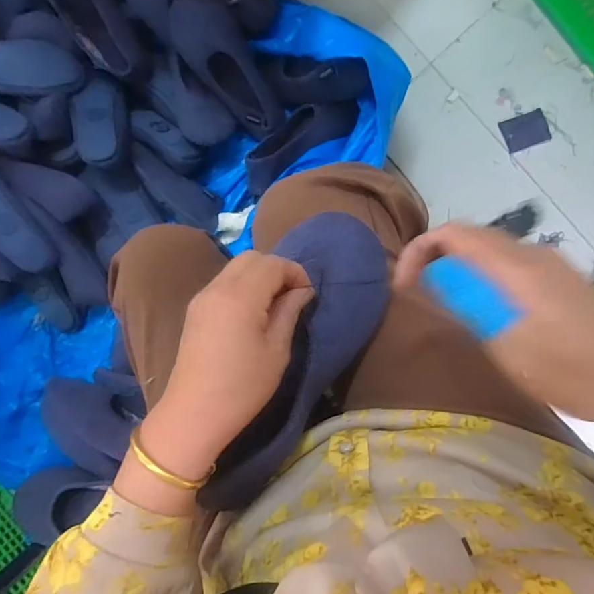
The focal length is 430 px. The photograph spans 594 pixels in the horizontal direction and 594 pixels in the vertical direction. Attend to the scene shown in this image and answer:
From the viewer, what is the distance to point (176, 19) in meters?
0.710

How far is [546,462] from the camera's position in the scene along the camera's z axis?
304 millimetres

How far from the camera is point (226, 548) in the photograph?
328mm

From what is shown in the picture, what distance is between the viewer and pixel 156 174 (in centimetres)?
81.0

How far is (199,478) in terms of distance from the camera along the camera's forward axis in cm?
25.0

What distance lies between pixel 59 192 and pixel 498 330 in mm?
798

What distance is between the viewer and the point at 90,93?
2.541ft

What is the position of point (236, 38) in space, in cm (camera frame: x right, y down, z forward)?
(-9.8, -43.6, 73.9)

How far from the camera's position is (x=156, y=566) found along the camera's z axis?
23.5cm

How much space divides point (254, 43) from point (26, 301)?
0.657 metres

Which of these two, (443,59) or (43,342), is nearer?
(443,59)

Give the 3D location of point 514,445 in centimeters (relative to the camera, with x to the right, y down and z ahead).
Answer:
(16.5, 11.2, 30.9)

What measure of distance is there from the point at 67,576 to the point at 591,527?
0.331m

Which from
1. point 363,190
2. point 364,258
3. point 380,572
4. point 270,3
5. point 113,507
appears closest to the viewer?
point 380,572

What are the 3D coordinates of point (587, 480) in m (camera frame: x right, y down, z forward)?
(0.219, 0.139, 0.306)

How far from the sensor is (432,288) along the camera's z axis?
202 mm

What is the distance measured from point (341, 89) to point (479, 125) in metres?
0.274

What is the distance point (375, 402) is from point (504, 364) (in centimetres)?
17.9

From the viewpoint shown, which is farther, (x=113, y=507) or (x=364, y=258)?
(x=364, y=258)

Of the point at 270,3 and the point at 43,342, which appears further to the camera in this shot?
the point at 43,342

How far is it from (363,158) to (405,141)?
21.6cm

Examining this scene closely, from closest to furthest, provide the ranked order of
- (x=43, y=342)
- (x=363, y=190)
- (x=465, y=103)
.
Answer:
(x=363, y=190)
(x=465, y=103)
(x=43, y=342)

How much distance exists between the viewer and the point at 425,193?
83.3 centimetres
